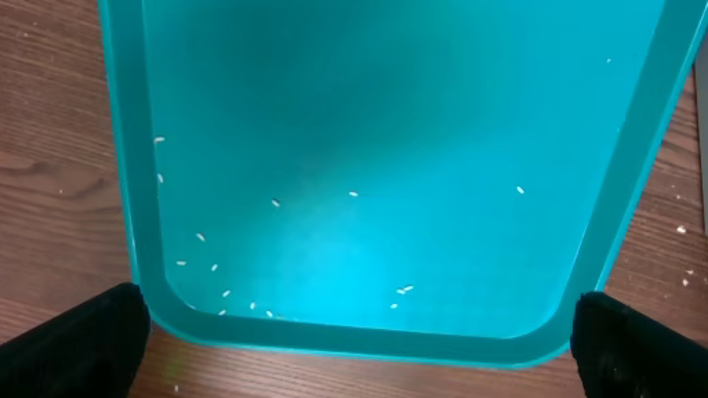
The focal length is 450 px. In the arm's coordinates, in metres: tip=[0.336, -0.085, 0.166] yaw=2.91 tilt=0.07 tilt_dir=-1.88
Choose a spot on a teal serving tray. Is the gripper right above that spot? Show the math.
Teal serving tray: pixel (360, 65)
Going straight down, the gripper lands at: (359, 97)
Offset right in the image ~ 0.001 m
Offset up in the image ~ 0.018 m
Image right, in the arm's axes = (cos(yaw), sin(yaw)) = (cos(2.91), sin(2.91)) = (-0.973, 0.230)
Image up, in the arm's axes = (-sin(yaw), cos(yaw)) = (-0.230, -0.973)
Move = offset right * image right + offset up * image up = 0.001 * (-0.973, 0.230) + 0.018 * (-0.230, -0.973) = (-0.005, -0.017) m
Goal = tip + move = (0.336, -0.085) + (-0.005, -0.017) = (0.331, -0.102) m
Length of the move = sqrt((-0.005)**2 + (-0.017)**2) = 0.018 m
Lined up (within 0.02 m)? 0.018 < 0.02, so yes
